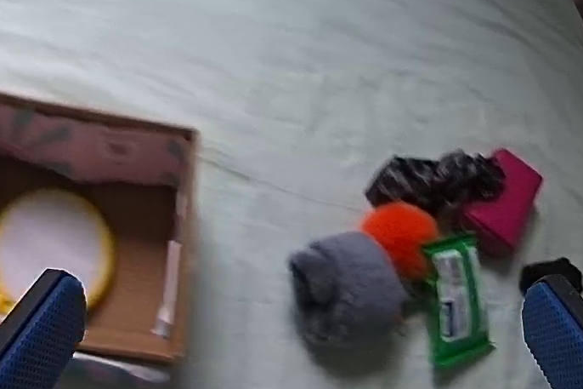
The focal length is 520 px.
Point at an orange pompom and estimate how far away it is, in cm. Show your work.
Position in the image: (398, 226)
Endpoints: (381, 205), (426, 258)
Apparent span = sqrt((426 - 381)^2 + (258 - 205)^2) = 70 px
Real span ≈ 6.0 cm
Distance = focal length * real span / apparent span = 520 * 6.0 / 70 = 44.6 cm
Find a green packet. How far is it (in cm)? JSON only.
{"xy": [459, 327], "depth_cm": 41.9}
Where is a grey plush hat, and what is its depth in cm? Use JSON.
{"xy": [350, 292], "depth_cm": 37.8}
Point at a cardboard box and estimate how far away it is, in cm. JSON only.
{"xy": [128, 165], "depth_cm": 41.3}
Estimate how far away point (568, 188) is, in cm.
56.4
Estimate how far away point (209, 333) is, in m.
0.395
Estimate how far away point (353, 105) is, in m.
0.547
